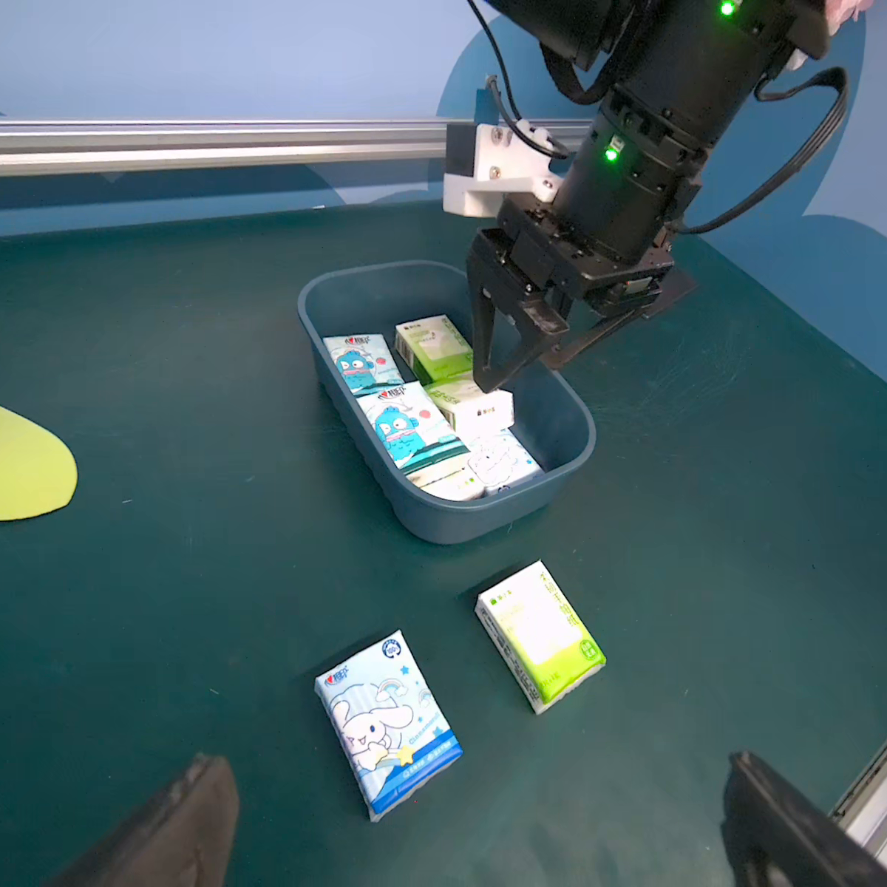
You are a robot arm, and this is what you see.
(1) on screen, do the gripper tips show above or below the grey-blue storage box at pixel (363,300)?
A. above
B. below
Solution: B. below
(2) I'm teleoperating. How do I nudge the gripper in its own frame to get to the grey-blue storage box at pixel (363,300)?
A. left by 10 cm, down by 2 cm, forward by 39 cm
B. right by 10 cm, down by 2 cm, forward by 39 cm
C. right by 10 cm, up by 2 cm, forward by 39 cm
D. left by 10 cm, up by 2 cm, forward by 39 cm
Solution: D. left by 10 cm, up by 2 cm, forward by 39 cm
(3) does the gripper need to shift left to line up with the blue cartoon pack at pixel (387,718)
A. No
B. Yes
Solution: B. Yes
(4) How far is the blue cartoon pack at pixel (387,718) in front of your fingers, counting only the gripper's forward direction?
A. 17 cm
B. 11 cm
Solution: B. 11 cm
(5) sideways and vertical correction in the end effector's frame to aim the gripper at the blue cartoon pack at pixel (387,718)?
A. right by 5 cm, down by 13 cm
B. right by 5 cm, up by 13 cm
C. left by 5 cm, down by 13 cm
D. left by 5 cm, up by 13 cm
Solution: C. left by 5 cm, down by 13 cm
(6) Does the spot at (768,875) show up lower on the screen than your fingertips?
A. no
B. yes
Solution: B. yes
